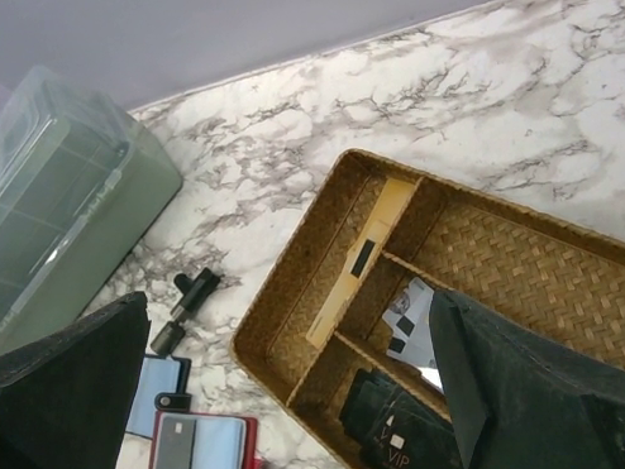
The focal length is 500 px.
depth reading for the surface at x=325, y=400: 0.49 m
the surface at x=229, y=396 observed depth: 0.57 m
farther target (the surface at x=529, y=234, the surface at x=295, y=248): the surface at x=295, y=248
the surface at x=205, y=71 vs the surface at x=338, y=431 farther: the surface at x=205, y=71
